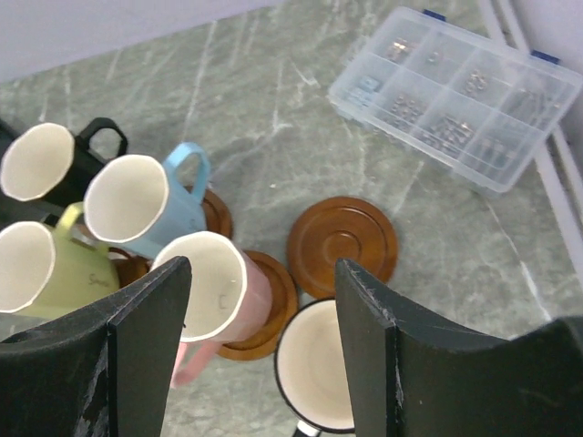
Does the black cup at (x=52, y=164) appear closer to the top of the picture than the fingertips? yes
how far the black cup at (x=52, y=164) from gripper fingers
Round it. 33 centimeters
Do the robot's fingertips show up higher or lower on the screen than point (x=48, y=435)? higher
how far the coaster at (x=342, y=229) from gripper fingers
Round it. 26 centimeters
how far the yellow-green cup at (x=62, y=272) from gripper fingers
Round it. 27 centimeters
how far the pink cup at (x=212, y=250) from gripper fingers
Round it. 19 centimeters
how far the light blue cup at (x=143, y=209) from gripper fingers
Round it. 28 centimeters
